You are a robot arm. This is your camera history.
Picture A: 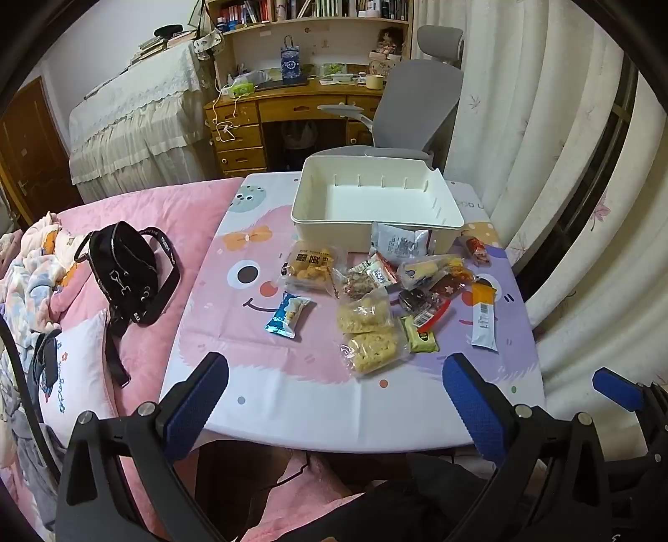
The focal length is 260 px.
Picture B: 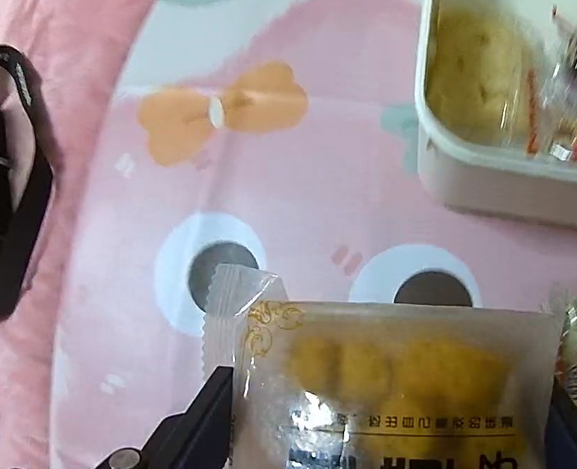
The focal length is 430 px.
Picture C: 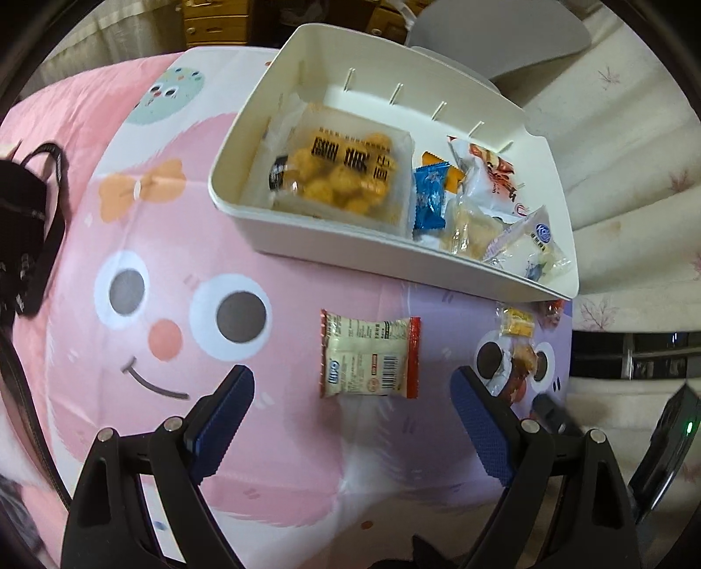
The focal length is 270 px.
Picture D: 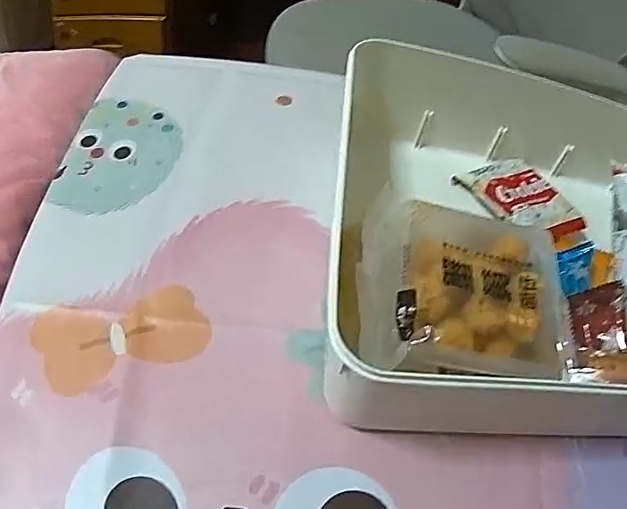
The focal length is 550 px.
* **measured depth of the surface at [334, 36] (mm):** 875
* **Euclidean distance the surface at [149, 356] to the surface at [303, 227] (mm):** 132
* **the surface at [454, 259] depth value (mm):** 269
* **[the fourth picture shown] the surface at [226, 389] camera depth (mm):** 297
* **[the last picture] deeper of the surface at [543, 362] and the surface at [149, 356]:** surface at [149, 356]
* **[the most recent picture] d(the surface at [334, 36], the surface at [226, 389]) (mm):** 729
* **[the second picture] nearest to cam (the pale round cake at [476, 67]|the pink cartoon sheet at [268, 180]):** pale round cake
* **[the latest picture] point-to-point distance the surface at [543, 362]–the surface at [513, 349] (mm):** 18
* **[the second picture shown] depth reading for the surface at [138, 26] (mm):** 459
